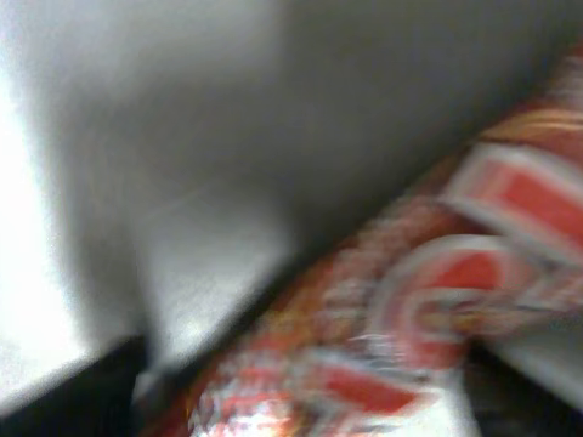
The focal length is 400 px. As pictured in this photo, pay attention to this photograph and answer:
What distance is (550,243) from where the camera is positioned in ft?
0.23

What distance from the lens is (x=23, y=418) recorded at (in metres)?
0.06

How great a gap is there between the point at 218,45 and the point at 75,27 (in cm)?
2.7

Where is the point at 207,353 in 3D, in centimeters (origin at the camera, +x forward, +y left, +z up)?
(9.6, 2.0, -3.3)

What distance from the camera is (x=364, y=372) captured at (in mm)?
80

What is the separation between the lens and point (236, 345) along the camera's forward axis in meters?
0.09

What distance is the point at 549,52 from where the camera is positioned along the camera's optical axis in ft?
0.24

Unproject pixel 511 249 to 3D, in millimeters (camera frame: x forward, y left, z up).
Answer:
(71, -40, -6)

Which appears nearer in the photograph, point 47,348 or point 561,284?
point 561,284

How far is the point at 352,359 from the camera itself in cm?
8.0

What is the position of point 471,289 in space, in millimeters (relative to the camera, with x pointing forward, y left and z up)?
(74, -34, -14)

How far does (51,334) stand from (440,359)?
90mm

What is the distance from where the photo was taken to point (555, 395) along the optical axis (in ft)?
0.22

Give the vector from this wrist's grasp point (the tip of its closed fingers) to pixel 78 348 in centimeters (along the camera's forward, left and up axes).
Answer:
(0.1, 5.2, 0.2)

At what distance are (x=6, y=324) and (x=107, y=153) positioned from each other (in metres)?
0.05

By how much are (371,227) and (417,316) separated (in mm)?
20

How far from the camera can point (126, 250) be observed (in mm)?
88

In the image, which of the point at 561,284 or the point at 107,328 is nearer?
the point at 561,284

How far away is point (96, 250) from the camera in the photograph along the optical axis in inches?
3.46

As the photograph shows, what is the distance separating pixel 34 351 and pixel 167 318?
0.04m

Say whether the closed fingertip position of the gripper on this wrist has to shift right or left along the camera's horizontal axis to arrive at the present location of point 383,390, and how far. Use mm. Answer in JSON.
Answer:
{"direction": "right", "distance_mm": 19}

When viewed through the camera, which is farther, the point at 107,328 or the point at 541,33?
the point at 107,328

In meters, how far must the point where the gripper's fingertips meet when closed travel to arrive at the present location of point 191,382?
0.03
